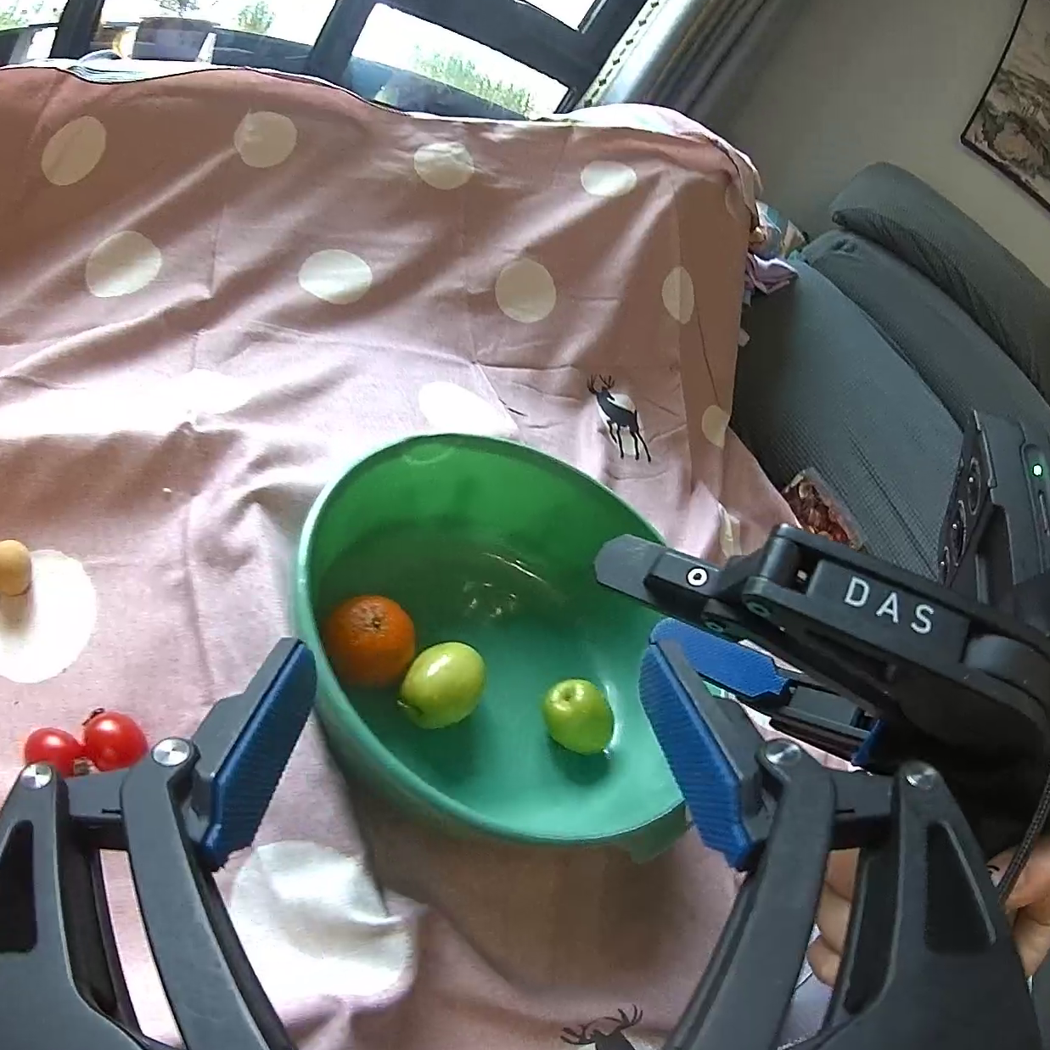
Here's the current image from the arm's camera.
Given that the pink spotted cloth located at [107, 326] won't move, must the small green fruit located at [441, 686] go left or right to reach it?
left
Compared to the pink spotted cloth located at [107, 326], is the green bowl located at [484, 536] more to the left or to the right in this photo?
right
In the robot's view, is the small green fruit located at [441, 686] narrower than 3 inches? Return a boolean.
true
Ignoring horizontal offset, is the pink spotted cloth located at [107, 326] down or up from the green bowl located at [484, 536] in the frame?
up
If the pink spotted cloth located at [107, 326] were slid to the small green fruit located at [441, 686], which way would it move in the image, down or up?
down
